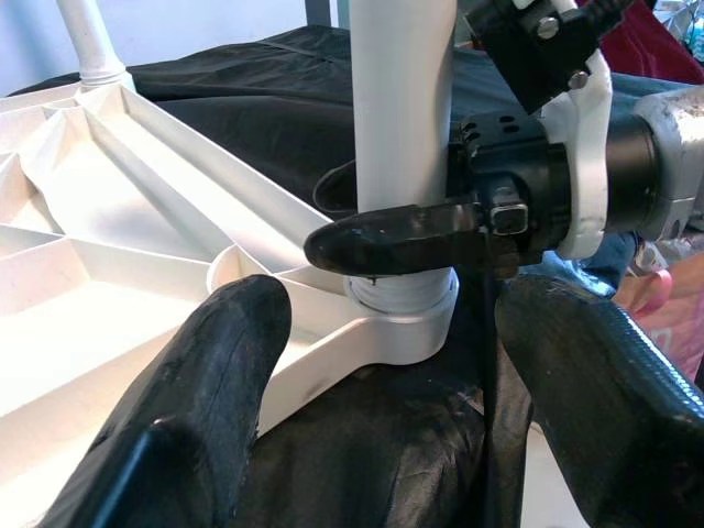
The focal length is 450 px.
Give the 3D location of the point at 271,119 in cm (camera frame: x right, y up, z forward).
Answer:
(-7.7, 13.3, 40.3)

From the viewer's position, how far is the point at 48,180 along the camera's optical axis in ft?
1.057

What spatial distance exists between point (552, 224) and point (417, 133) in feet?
0.195

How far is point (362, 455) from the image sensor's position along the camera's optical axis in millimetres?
172

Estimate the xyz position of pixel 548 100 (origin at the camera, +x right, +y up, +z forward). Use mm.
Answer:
(64, 57, 153)

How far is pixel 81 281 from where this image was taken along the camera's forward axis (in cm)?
23.5

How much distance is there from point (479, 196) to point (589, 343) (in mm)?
105

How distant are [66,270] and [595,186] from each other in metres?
0.245

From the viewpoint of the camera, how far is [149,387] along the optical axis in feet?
0.199

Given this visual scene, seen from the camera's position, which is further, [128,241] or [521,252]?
[128,241]

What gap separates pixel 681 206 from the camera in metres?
0.164

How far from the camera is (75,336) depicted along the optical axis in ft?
0.691

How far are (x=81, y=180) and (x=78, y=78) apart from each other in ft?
0.814

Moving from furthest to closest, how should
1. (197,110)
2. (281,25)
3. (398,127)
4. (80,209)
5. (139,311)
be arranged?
(281,25)
(197,110)
(80,209)
(139,311)
(398,127)

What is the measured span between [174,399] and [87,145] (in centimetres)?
38.8

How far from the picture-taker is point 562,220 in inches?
6.50

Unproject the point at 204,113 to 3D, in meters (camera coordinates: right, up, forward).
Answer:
(-0.145, 0.147, 0.428)

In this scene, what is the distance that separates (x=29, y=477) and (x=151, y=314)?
8.5 centimetres

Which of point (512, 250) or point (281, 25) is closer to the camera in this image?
point (512, 250)

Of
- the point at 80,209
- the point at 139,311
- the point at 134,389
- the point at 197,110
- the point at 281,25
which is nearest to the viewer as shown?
the point at 134,389

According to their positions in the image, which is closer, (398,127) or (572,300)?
(572,300)

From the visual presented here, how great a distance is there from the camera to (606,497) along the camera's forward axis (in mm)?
65

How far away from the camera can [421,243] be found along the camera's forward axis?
0.163 metres
